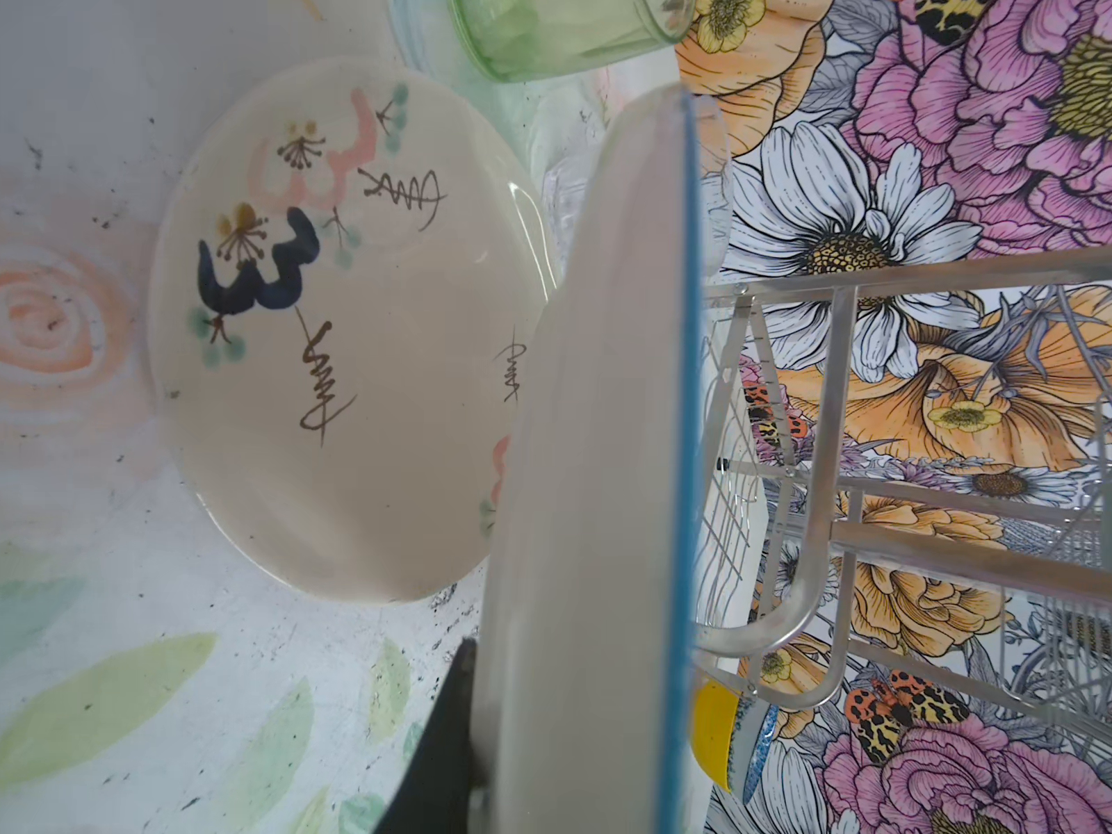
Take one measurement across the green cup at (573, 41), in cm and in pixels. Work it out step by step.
True size ≈ 10.0 cm
Endpoints: (461, 41), (679, 41)
Apparent size = 679 − 461 = 218 px
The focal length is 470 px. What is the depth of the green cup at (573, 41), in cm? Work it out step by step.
Depth = focal length × true size ÷ apparent size = 470 × 10.0 ÷ 218 = 21.6 cm
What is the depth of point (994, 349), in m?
0.514
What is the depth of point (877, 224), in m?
0.476
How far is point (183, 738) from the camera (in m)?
0.153
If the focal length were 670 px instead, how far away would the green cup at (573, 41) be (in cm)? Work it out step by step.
Depth = focal length × true size ÷ apparent size = 670 × 10.0 ÷ 218 = 30.7 cm
